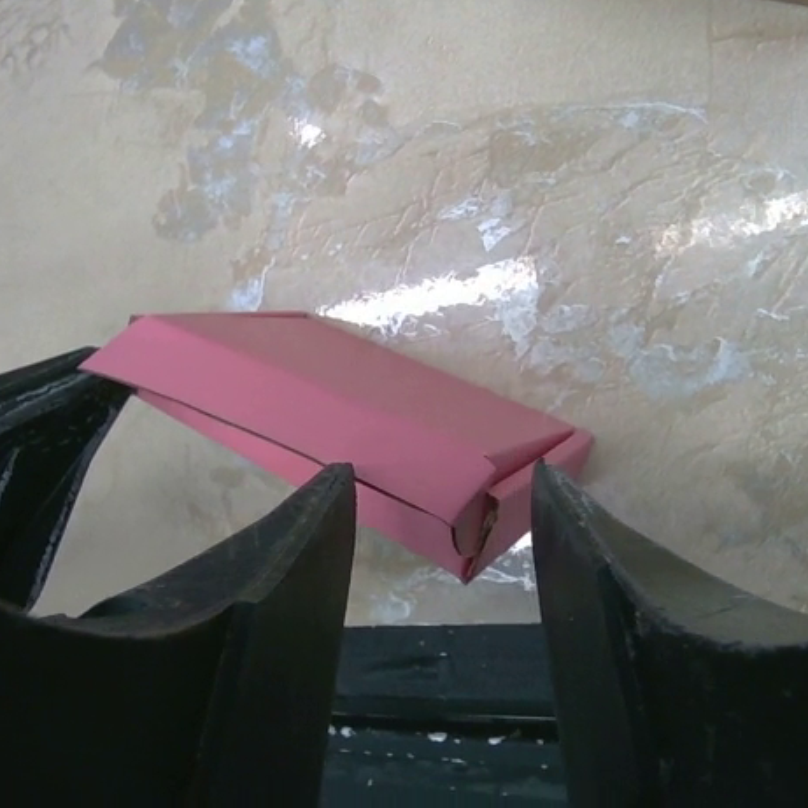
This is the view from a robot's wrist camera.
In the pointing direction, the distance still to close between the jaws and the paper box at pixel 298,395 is 3.8cm.
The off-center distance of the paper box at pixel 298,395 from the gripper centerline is 3.9cm to the left.
